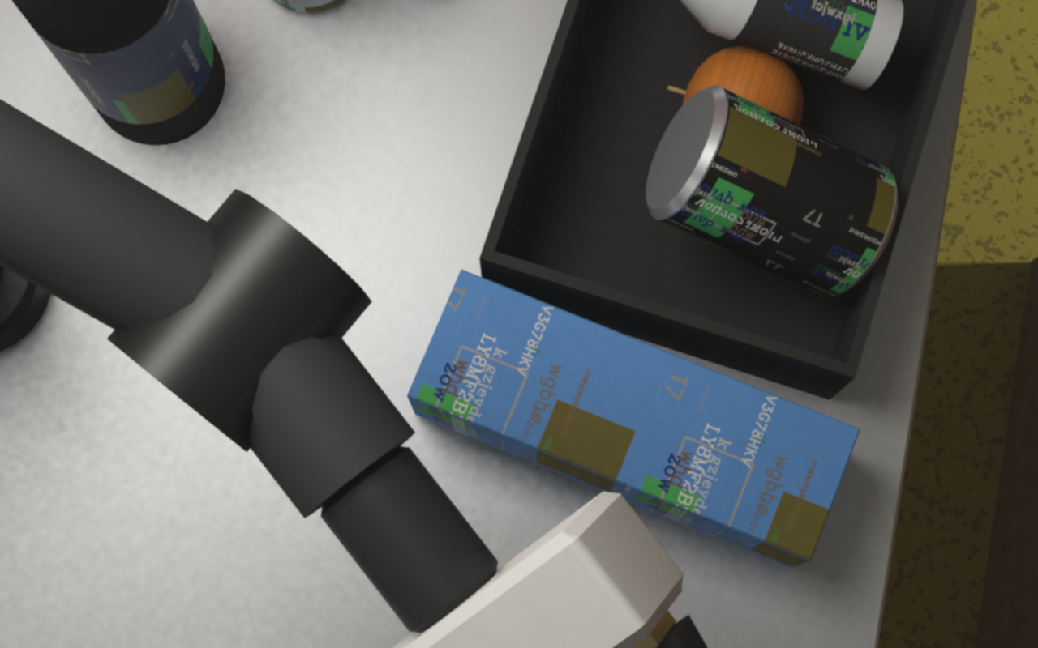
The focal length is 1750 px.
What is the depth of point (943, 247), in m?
1.935
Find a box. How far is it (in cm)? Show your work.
Position in the image: (632, 420)
Edge pixels: (431, 340), (832, 501)
Apparent span = sqrt((832 - 431)^2 + (501 - 340)^2) = 432 px
True span ≈ 21.8 cm
Depth = focal length * true span / apparent span = 1750 * 21.8 / 432 = 88.3 cm
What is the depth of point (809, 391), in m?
0.950
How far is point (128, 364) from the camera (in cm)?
96.0
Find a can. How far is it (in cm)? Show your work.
Position in the image: (771, 192)
Edge pixels: (661, 140), (884, 246)
Apparent span = sqrt((884 - 661)^2 + (246 - 140)^2) = 247 px
True span ≈ 12.6 cm
Depth = focal length * true span / apparent span = 1750 * 12.6 / 247 = 89.3 cm
